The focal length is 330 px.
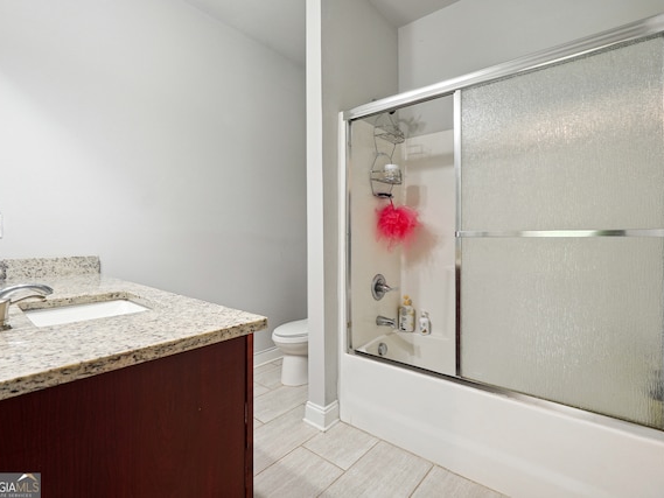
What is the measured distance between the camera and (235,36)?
246 cm

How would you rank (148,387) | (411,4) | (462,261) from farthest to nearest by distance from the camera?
(411,4)
(462,261)
(148,387)

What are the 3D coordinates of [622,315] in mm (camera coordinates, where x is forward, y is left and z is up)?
(1229, -1106, -253)

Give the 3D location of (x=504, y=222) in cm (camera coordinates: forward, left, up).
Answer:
(150, -79, 12)

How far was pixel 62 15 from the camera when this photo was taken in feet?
5.65

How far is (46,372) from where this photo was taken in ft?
1.78

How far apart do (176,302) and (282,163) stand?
79.4 inches

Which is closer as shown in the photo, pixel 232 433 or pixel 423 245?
pixel 232 433

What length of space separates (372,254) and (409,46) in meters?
1.61

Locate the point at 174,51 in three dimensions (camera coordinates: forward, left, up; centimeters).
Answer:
(215, 101, 127)

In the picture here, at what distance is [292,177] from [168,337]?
2389mm

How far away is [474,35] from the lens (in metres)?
2.17

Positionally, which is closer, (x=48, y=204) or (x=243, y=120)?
(x=48, y=204)

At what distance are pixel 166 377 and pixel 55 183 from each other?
5.20 feet

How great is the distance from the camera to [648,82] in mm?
1147

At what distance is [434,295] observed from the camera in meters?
2.28

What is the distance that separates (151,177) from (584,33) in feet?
8.70

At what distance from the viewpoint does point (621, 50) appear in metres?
1.19

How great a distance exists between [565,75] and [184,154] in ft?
6.95

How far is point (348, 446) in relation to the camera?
5.43 feet

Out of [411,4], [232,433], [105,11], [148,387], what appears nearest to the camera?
[148,387]

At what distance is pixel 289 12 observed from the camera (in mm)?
2295

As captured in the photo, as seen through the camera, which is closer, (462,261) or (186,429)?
(186,429)
